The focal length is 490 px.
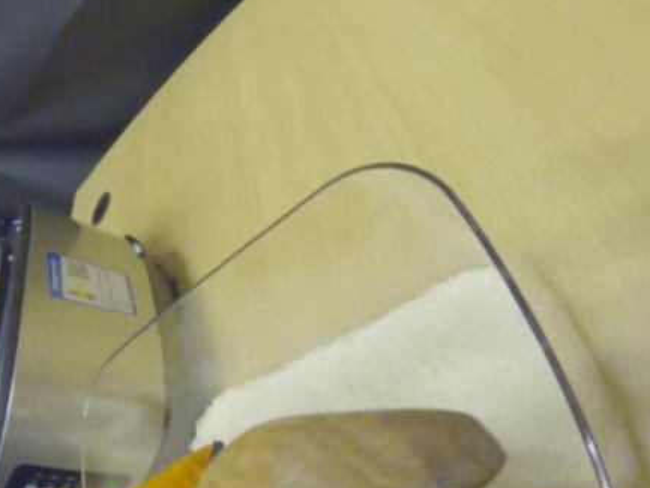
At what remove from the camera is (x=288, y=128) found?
40.1 centimetres

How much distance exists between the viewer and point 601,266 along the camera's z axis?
0.193 meters

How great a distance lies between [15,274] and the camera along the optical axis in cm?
25.4

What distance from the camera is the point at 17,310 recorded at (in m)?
0.236

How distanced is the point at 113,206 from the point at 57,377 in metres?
0.455

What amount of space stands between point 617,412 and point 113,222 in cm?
62.2

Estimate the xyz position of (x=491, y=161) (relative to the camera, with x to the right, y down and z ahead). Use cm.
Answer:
(9.3, -5.0, 25.4)

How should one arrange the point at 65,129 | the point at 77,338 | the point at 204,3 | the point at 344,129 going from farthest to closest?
the point at 65,129 > the point at 204,3 > the point at 344,129 > the point at 77,338

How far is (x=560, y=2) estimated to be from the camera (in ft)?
0.807

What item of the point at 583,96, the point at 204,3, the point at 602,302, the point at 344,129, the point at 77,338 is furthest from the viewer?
the point at 204,3

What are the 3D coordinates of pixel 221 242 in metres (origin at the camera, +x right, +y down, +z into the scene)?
(-0.087, -0.001, 0.406)

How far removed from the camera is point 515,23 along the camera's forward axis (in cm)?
26.9

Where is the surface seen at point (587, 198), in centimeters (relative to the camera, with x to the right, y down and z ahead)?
(12.7, -2.3, 20.8)

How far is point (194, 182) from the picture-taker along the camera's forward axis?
0.486 m

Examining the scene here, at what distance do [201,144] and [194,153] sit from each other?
0.015m

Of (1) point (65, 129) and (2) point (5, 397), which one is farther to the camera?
(1) point (65, 129)

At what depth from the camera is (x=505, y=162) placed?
0.247 meters

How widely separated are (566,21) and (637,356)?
21.5 centimetres

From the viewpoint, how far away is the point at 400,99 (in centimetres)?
31.9

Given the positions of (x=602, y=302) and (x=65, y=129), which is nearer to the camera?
(x=602, y=302)

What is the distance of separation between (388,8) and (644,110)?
24.9 centimetres

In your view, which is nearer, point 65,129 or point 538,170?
point 538,170

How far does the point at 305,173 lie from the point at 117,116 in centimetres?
53.2
